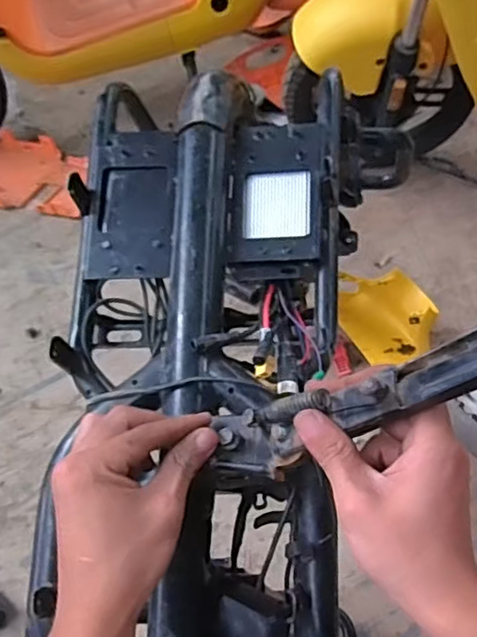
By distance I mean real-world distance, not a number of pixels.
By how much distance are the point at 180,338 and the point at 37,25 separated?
1.32m

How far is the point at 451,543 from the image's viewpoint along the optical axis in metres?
0.27

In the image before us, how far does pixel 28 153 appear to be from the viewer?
5.626 feet

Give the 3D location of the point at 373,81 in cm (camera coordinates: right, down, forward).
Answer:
(25.0, -40.1, 116.3)

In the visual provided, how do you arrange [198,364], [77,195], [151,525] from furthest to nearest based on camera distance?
[77,195] > [198,364] > [151,525]

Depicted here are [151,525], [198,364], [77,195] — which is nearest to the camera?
[151,525]

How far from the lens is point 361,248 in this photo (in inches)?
50.95

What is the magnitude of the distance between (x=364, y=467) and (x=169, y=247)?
27.7 cm

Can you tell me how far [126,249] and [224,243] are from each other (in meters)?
0.08

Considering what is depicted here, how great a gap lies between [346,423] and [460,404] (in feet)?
1.96

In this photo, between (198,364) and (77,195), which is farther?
(77,195)

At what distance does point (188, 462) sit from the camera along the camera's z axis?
0.36 meters

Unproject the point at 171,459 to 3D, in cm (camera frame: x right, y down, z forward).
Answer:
(-3.9, 8.6, 36.0)

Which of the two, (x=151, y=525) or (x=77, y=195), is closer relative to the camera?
(x=151, y=525)

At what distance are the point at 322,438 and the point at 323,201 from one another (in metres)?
0.25

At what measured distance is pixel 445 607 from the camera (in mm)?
268

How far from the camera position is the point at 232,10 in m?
1.60

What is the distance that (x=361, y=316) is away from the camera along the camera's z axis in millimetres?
1117

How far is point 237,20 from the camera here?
1.63 meters

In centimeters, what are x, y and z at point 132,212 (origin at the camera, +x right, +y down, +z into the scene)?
(-8.1, -7.8, 54.3)

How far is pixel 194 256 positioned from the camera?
1.602 feet

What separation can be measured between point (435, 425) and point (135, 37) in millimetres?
1475
